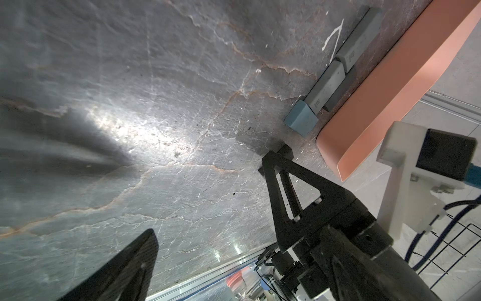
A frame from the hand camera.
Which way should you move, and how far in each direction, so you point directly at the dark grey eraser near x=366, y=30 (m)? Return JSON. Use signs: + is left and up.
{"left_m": -0.109, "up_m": 0.104}
